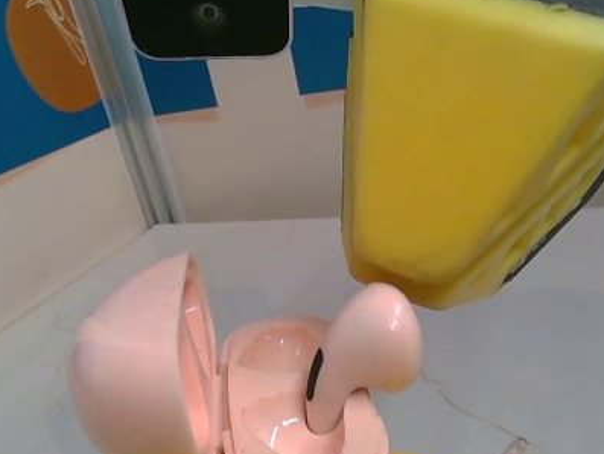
The estimated depth of the pink earbud at (370, 346) from the camera is 77 millimetres.
Out of the spot at pixel (213, 267) and the spot at pixel (601, 93), closest to the camera is the spot at pixel (601, 93).
The spot at pixel (528, 326) is at a depth of 396 millimetres.
Of the spot at pixel (397, 276) and the spot at pixel (52, 200), the shallower in depth is the spot at pixel (397, 276).
The spot at pixel (413, 235) lies at roughly 78 millimetres from the camera.
Along the camera's viewing axis, the spot at pixel (457, 247) is 77 millimetres out.
